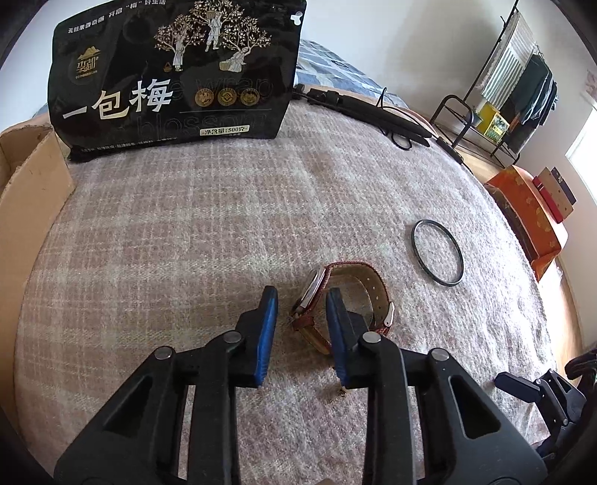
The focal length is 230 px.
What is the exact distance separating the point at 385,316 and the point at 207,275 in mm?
104

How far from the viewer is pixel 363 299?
14.0cm

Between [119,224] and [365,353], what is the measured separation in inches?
6.43

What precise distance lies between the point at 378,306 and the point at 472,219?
22.7 cm

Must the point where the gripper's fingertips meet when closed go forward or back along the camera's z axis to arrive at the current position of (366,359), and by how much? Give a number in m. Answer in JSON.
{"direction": "back", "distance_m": 0.062}

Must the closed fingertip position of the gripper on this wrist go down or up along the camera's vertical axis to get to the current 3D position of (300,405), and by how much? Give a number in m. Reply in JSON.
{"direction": "down", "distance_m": 0.053}

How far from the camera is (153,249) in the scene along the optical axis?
0.122 m

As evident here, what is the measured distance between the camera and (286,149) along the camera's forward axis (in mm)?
214

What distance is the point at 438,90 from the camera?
4.698 feet

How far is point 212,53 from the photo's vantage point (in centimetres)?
13.4

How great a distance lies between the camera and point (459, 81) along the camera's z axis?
4.361 feet

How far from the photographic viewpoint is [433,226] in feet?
0.675

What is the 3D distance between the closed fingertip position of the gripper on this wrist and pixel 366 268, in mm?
44

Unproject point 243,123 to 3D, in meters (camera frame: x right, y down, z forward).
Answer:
(-0.051, -0.103, 0.189)

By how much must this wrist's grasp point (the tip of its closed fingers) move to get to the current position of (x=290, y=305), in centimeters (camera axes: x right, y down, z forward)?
(-0.5, 0.5, -0.3)

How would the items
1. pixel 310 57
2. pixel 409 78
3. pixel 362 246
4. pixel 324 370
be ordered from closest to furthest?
pixel 324 370 < pixel 362 246 < pixel 310 57 < pixel 409 78

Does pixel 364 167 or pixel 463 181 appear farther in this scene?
pixel 463 181

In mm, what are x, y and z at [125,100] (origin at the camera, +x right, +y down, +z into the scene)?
(-145, -113, 125)

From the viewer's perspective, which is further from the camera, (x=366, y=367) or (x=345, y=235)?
(x=345, y=235)

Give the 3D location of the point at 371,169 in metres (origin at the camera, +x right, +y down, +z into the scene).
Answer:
(0.078, -0.072, 0.235)

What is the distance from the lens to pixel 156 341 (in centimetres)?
9.4

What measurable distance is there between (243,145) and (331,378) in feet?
0.656

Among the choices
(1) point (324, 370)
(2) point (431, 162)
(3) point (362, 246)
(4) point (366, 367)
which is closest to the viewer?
(4) point (366, 367)

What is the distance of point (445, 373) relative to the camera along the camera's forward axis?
0.054 m

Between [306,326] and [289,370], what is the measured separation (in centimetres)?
2.7

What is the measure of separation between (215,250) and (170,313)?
0.048 meters

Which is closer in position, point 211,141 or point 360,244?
point 360,244
